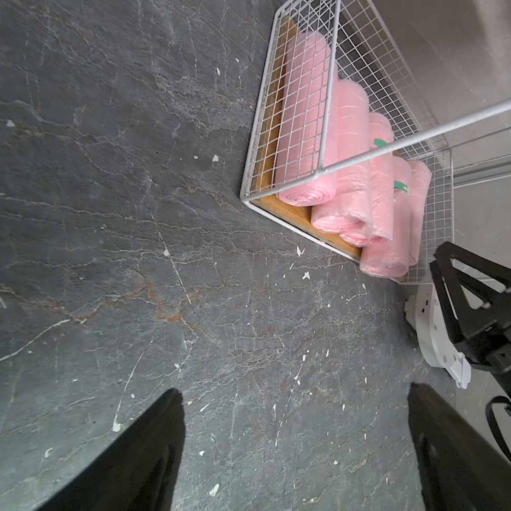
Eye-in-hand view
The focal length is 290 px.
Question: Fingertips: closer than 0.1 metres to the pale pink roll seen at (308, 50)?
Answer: Nope

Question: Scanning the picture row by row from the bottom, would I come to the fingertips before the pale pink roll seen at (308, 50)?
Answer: Yep

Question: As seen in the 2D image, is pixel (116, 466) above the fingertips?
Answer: Nope

